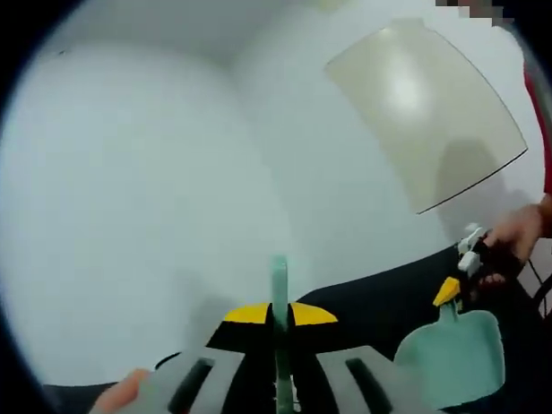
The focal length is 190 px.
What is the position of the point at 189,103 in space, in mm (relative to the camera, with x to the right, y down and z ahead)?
(-419, -504, 749)

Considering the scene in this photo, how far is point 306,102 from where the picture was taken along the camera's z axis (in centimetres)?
76.8

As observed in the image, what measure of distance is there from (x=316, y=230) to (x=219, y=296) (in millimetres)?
471

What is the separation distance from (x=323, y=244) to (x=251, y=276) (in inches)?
12.98

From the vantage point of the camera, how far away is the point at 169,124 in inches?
25.03

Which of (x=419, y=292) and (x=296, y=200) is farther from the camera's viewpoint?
(x=296, y=200)

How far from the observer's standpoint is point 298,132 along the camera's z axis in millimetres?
810

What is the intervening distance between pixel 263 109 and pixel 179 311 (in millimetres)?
1001

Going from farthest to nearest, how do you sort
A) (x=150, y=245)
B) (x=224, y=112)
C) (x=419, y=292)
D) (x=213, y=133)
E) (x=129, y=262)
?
(x=224, y=112) → (x=213, y=133) → (x=150, y=245) → (x=129, y=262) → (x=419, y=292)

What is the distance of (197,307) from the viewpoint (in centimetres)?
45.8

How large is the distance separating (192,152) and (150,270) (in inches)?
17.99

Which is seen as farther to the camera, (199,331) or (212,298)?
(212,298)

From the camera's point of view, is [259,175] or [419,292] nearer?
[419,292]

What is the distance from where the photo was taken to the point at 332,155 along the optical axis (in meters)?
0.713

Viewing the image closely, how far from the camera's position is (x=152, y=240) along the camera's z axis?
45.3cm

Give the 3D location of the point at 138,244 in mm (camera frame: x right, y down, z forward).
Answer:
(-385, 98, 418)

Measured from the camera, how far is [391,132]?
543 mm

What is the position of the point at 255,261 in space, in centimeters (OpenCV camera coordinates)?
(-7.4, 19.7, 66.9)

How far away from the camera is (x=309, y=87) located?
748 millimetres

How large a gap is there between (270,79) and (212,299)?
109.9 cm

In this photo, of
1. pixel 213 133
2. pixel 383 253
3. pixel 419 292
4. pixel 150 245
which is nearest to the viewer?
pixel 419 292

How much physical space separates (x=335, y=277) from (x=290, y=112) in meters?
0.778

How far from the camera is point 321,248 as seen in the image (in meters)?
0.773
